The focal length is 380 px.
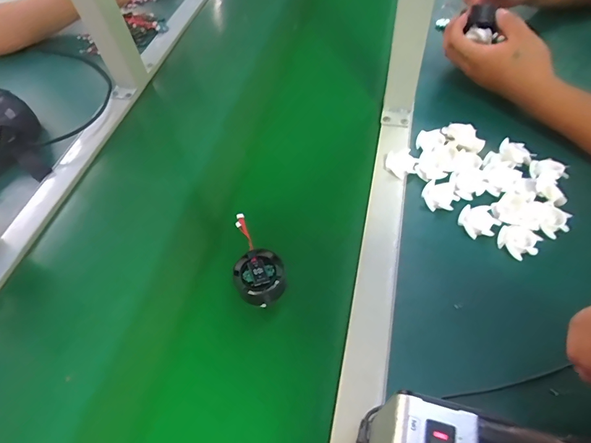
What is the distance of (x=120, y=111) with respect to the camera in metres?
0.62

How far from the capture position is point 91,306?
1.927ft

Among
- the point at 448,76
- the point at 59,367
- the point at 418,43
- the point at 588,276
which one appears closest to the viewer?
the point at 588,276

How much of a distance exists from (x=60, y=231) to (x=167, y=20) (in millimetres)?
463

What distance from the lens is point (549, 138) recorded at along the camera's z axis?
49.9 centimetres

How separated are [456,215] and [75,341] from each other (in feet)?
1.82

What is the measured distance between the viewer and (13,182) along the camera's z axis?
1.772ft

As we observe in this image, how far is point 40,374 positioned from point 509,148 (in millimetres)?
683

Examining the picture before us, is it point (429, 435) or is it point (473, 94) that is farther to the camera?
point (473, 94)

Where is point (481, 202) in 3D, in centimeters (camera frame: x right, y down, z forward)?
(22.0, -2.3, 45.3)

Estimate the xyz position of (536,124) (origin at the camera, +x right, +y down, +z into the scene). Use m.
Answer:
(0.321, -0.129, 0.511)

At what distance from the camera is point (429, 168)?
0.48 m

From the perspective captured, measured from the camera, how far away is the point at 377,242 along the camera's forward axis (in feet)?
1.57

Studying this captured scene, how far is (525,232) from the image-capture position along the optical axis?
41.5 cm

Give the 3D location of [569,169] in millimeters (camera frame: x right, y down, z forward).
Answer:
(321, -60, 448)

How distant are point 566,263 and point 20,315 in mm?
670

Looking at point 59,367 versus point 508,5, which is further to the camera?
point 508,5

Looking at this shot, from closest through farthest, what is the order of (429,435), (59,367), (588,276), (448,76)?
(429,435) → (588,276) → (59,367) → (448,76)

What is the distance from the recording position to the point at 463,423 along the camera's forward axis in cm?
20.0

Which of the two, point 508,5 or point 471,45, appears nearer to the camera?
point 471,45

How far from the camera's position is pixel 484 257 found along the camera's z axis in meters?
0.42

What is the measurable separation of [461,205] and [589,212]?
0.13 metres

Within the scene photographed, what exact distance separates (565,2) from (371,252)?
0.52 meters
